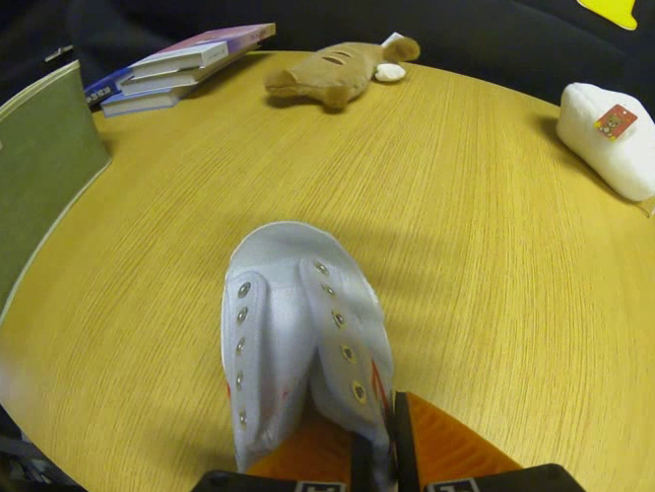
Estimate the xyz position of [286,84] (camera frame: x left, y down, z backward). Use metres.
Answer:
(0.059, -0.226, -0.349)

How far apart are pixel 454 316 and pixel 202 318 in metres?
0.171

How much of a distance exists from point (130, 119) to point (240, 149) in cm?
28.0

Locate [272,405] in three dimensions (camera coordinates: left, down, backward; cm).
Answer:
(2.3, 6.8, -10.8)

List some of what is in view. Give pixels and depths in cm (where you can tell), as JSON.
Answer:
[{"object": "brown plush toy", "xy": [338, 71], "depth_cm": 34.8}, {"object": "round wooden table", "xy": [511, 298], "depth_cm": 20.3}, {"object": "green storage box", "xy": [8, 188]}, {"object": "white plush toy", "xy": [613, 156], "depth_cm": 25.9}, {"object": "white lace-less shoe", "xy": [297, 327]}]

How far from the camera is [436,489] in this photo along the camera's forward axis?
0.187 feet

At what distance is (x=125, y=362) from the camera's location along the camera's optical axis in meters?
0.186

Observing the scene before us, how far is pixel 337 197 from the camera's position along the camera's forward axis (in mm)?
271

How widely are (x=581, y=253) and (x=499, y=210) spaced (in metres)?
0.092

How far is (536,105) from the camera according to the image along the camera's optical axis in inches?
17.35

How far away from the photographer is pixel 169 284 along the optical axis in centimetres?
22.4

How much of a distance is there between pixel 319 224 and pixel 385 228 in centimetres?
5.1

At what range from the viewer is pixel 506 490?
0.162 ft

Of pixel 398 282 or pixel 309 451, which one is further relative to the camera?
pixel 398 282

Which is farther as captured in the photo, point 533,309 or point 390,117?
point 390,117

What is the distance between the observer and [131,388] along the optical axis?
0.173 m

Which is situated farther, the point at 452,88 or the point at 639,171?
the point at 452,88

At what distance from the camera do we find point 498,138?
0.345 meters
